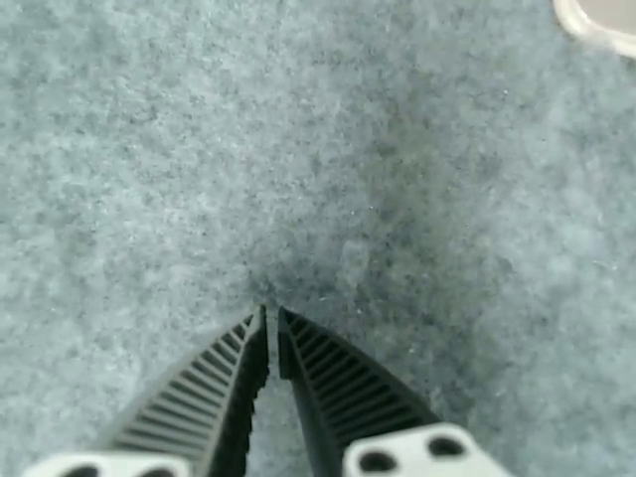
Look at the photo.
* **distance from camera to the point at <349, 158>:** 163 mm.
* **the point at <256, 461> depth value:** 155 mm.
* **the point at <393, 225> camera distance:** 161 mm.
